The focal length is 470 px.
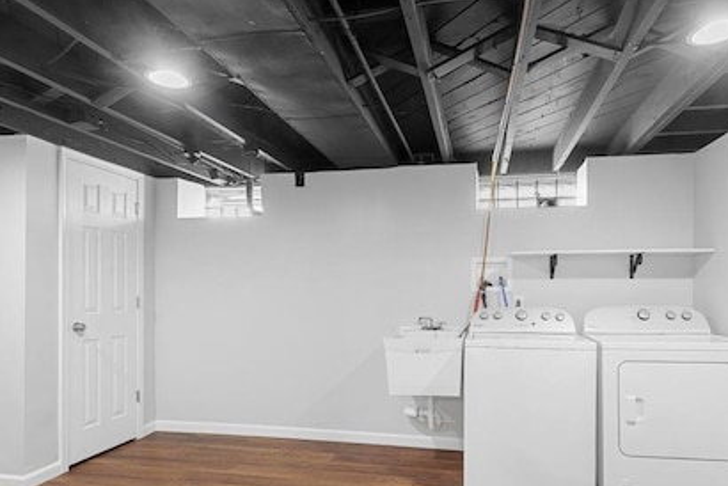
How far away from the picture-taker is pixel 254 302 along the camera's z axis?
147 inches

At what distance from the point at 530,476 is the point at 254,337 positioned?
2.25 m

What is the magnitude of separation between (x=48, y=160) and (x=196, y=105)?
45.4 inches

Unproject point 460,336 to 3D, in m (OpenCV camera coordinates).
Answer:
(0.66, 0.64, 3.10)

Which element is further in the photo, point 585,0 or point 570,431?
point 570,431

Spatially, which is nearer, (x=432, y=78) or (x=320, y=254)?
(x=432, y=78)

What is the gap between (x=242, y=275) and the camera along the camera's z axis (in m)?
3.79

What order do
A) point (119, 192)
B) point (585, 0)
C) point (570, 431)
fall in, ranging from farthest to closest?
point (119, 192)
point (570, 431)
point (585, 0)

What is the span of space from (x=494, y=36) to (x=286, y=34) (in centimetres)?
84

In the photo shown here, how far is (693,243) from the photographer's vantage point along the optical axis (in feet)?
9.93

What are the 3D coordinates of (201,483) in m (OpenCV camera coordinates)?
(-0.97, 1.46, 2.80)

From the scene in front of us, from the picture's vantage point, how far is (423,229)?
3.47 metres

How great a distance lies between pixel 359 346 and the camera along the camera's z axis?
3.51 meters

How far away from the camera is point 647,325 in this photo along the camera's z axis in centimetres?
281

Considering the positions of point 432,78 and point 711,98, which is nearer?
point 432,78

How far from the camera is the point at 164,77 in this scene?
2270 mm

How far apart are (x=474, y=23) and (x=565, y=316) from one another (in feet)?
6.00

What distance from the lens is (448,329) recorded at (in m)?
3.34

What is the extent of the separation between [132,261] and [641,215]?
3738 mm

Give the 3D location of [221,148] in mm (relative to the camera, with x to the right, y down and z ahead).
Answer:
(-961, -628, 3386)

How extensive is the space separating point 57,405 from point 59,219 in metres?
1.18

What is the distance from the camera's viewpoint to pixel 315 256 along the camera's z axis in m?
3.66

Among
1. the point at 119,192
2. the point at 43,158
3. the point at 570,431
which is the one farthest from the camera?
the point at 119,192
